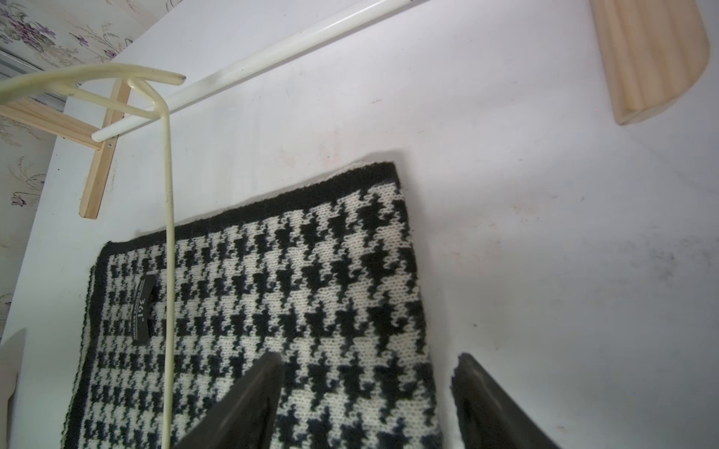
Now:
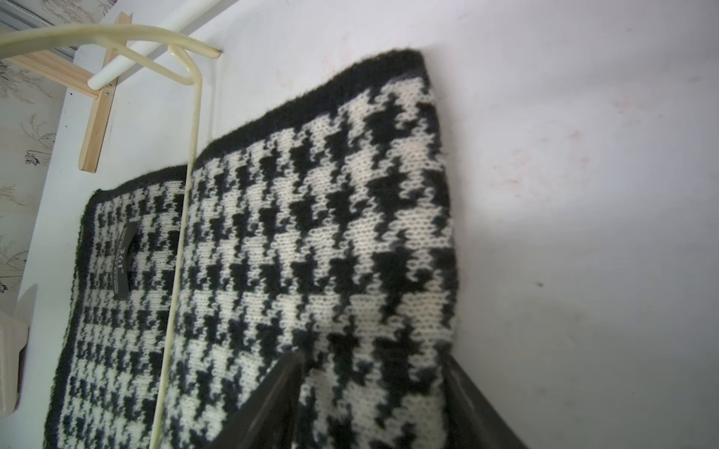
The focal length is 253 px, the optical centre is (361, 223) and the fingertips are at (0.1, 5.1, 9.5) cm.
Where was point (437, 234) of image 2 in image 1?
[409, 292]
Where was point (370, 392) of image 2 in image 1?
[375, 401]
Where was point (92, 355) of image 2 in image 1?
[109, 397]
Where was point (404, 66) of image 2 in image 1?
[383, 175]
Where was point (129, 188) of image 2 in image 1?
[144, 243]
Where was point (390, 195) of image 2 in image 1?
[377, 266]
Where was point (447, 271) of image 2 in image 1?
[417, 317]
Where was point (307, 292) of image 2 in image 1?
[319, 336]
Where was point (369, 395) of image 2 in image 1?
[373, 404]
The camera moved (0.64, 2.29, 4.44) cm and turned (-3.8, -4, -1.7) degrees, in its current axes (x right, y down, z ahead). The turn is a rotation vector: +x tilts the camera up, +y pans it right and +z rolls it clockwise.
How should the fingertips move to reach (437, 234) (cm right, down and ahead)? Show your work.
Match in image 1: (409, 292)
Lens distortion: small, but non-square pixels can throw off triangulation
Depth by eye ≈ 8.5 cm
Right of the camera = (x - centre x) × depth / focal length = (437 - 361) × 8.5 / 253 = 2.6 cm
Down from the camera = (y - centre y) × depth / focal length = (234 - 223) × 8.5 / 253 = 0.4 cm
From the fingertips = (right, down, depth) - fingertips = (2.6, 0.4, 8.5) - (0.1, 5.1, 9.5) = (2.5, -4.7, -1.0) cm
Between the fingers? no
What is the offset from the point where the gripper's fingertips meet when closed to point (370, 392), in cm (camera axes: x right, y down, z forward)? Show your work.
Match in image 1: (375, 401)
Lens distortion: small, but non-square pixels can throw off triangulation
Depth by eye ≈ 8.5 cm
Right of the camera ≈ 0.3 cm
Down from the camera ≈ 5.3 cm
From the fingertips = (right, down, depth) - fingertips = (0.3, 5.3, 8.5) - (0.1, 5.1, 9.5) = (0.2, 0.2, -1.0) cm
Between the fingers? yes
